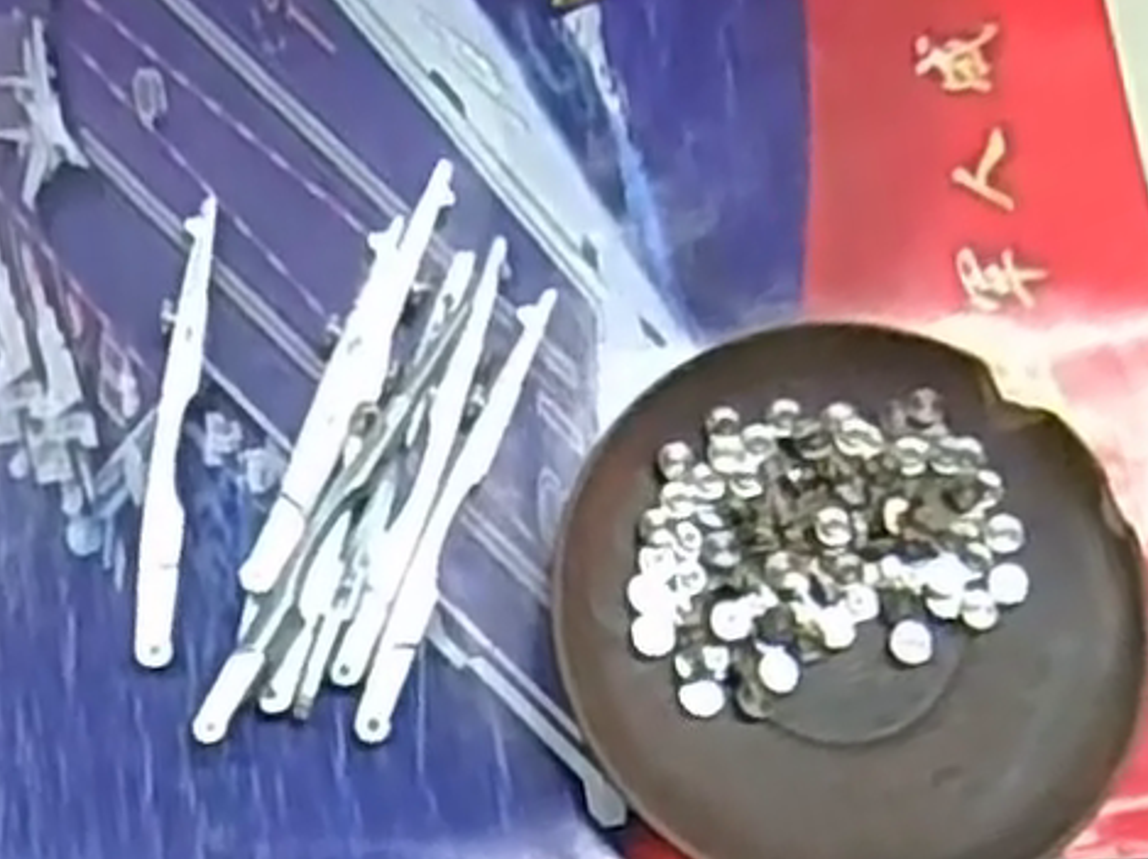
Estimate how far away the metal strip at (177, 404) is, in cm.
34.3
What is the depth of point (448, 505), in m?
0.337
